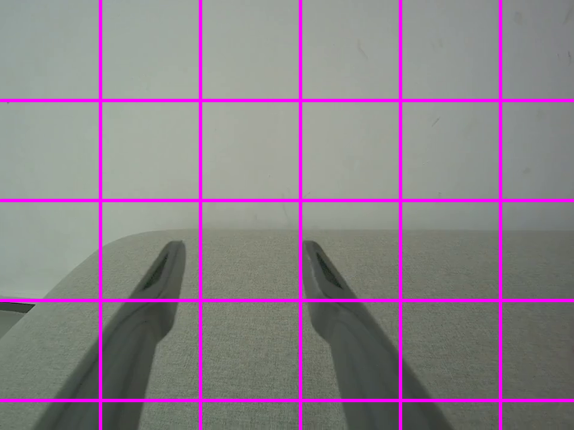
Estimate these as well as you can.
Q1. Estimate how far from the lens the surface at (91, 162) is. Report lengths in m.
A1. 0.526

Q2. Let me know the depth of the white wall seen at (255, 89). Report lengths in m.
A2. 0.443

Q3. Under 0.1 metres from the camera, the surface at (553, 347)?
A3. no

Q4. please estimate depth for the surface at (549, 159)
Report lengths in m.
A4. 0.475

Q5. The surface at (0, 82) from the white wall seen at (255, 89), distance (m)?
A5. 0.471

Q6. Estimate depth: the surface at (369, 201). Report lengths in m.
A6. 0.535

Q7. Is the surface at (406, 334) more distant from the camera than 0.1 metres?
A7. yes

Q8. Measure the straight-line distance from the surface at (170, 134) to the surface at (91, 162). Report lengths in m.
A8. 0.183

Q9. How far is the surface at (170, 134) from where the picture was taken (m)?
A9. 0.490

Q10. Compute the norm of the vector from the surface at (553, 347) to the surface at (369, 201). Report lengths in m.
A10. 0.336

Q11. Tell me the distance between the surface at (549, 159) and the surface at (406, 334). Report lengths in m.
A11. 0.423

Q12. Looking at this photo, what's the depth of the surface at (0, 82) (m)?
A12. 0.451

